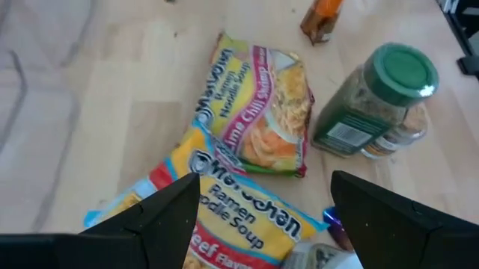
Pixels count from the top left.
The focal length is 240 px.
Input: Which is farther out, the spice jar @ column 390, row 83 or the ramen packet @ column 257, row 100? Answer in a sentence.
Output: Of the spice jar @ column 390, row 83 and the ramen packet @ column 257, row 100, the more distant from the viewpoint is the ramen packet.
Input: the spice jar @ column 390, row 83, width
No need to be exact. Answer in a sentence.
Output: The spice jar @ column 390, row 83 has a width of 2 in.
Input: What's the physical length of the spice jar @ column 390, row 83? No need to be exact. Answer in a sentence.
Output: Based on the photo, the length of the spice jar @ column 390, row 83 is estimated at 4 in.
